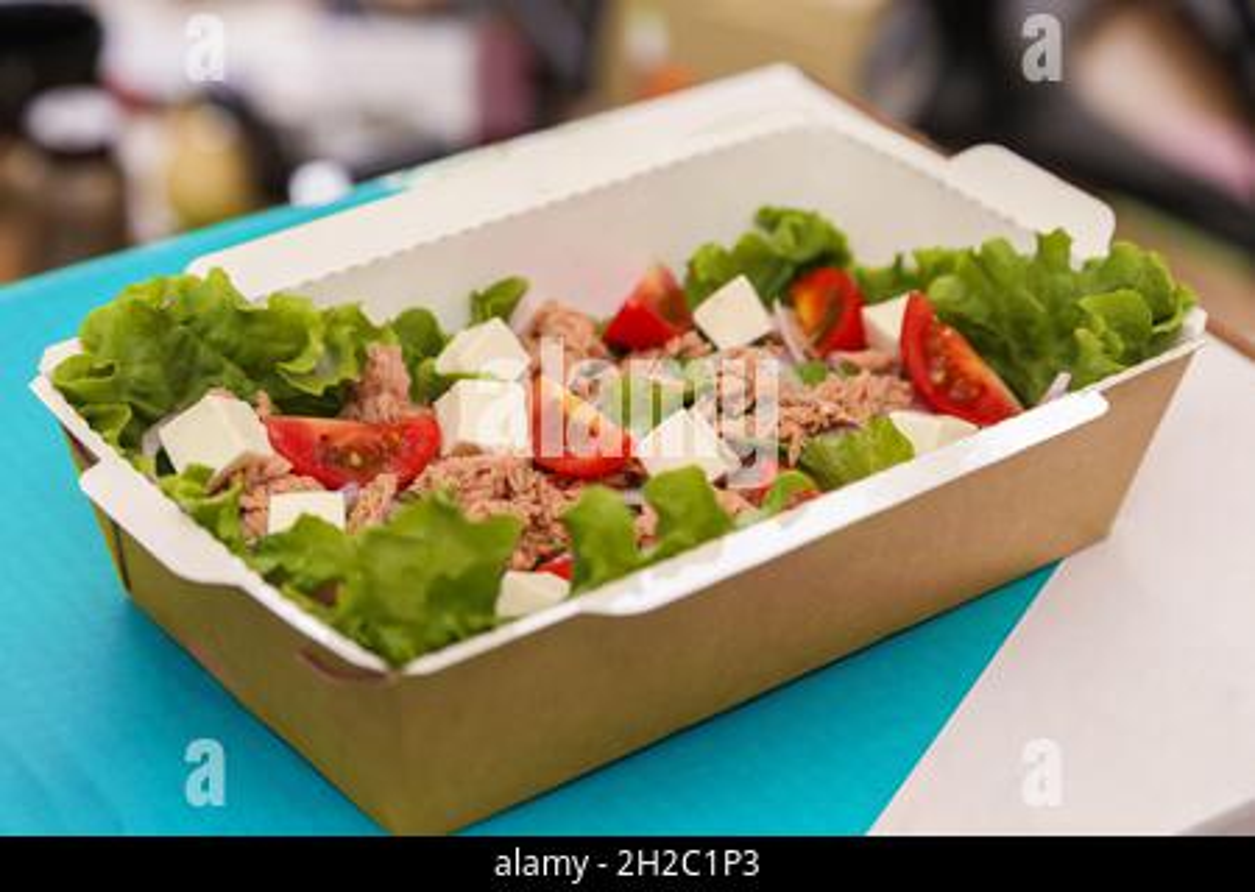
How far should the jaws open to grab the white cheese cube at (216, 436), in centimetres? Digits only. 1.9
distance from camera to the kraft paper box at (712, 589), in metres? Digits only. 0.494
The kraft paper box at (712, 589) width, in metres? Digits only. 0.112
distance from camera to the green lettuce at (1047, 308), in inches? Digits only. 23.0
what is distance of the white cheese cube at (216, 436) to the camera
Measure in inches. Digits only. 20.9
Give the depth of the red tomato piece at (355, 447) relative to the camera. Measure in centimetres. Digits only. 55.6
